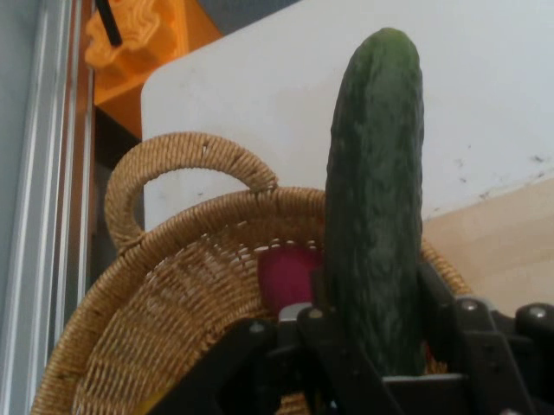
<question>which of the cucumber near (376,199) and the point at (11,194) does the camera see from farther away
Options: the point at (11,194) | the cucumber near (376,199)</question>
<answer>the point at (11,194)</answer>
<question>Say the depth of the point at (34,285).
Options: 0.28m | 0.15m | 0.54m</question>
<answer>0.54m</answer>
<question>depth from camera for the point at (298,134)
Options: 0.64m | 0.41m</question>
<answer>0.41m</answer>
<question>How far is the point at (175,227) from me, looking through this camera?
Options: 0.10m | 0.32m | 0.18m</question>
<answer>0.32m</answer>
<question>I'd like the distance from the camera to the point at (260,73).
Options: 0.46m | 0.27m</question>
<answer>0.46m</answer>
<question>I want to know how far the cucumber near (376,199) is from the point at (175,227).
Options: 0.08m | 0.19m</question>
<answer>0.19m</answer>
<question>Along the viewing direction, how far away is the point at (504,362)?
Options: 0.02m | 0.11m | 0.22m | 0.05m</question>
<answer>0.11m</answer>
